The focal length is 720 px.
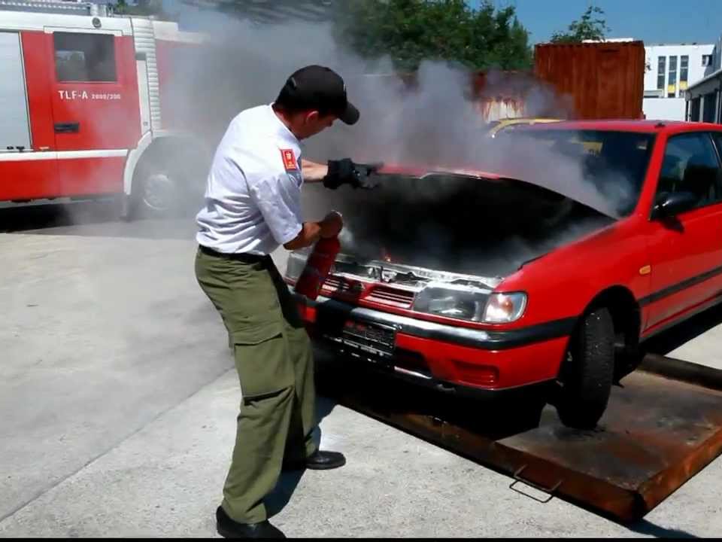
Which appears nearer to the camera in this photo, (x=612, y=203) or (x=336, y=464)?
(x=336, y=464)

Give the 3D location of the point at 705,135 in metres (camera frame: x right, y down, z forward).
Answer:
(2.23, -0.88, 4.53)

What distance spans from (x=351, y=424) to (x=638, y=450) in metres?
1.39

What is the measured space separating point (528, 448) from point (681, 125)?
247 cm

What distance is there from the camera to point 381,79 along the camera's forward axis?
6.65 metres

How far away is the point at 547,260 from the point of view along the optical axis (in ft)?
10.4

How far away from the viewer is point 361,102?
6272mm

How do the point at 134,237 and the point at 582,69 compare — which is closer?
the point at 134,237

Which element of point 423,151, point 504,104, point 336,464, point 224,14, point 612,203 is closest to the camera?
point 336,464

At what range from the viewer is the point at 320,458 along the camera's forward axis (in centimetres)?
320

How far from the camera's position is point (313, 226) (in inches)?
109

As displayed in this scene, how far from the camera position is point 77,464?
3.30 meters

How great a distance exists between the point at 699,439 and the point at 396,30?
10.1 m

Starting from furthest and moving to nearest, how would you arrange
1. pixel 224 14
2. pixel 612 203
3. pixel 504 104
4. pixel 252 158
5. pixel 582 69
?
pixel 582 69 → pixel 504 104 → pixel 224 14 → pixel 612 203 → pixel 252 158

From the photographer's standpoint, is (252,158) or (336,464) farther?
(336,464)

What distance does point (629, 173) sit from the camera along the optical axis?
3.98 meters

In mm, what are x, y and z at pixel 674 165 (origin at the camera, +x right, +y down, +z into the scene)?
(1852, -619, 4140)

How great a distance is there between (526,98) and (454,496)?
10.3 meters

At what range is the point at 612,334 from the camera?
3.34 meters

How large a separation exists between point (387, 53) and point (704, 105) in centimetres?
4398

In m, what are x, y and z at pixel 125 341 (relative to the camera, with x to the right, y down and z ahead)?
(-1.59, 0.48, 4.99)

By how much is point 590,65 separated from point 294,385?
12366 mm

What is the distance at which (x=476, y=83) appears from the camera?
25.7ft
